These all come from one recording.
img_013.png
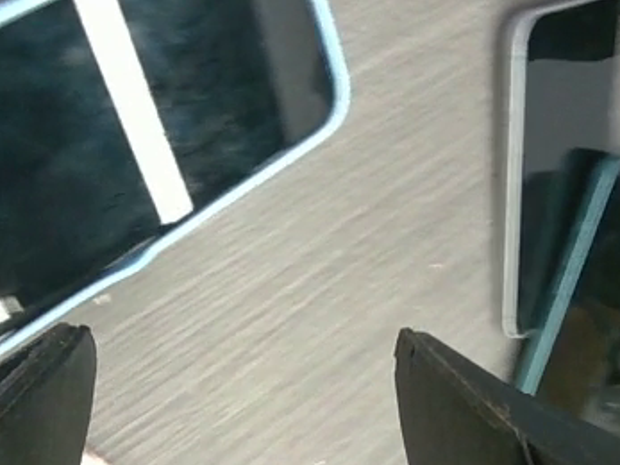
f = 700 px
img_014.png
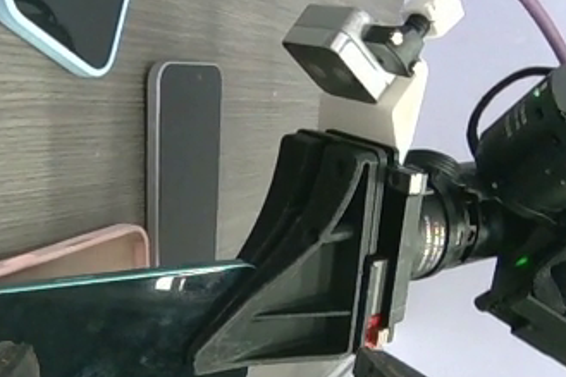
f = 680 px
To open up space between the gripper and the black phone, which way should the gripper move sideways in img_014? right
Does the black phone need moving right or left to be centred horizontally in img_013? left
